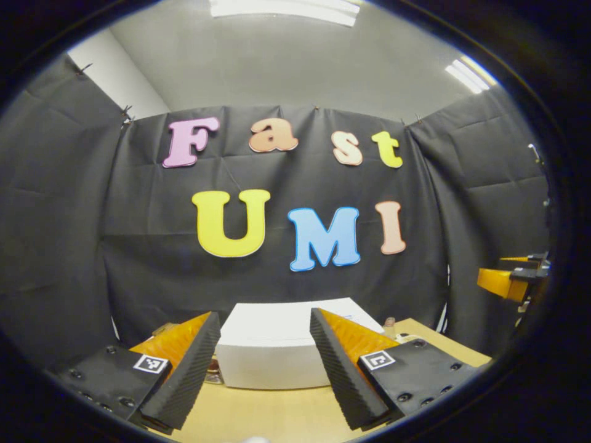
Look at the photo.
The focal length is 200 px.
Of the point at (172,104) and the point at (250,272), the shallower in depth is the point at (250,272).
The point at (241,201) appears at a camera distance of 34.0in.
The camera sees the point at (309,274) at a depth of 34.4in.
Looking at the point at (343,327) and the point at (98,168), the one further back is the point at (98,168).
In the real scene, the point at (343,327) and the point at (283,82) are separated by 101.4in, point to point.
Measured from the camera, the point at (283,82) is 70.5in away.
